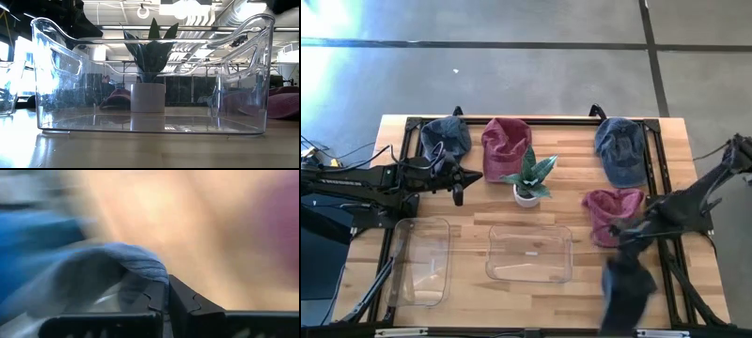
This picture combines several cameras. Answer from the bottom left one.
**Guess how far the point at <204, 284> is from the lens. Measure in centimetres.**
Around 21.8 centimeters.

**depth of the point at <139, 241>
Measure in centimetres.**
Around 24.9 centimeters.

**If I'm looking through this camera, how far away is the point at <232, 193>? Measure in centimetres.**
Around 17.5 centimeters.

**What's the 3D distance the point at <139, 241> to the point at <124, 327>? Measure in centimetres.**
Around 21.8 centimeters.

**The point at <159, 248> closer than the point at <213, 188>? Return a boolean.**
False

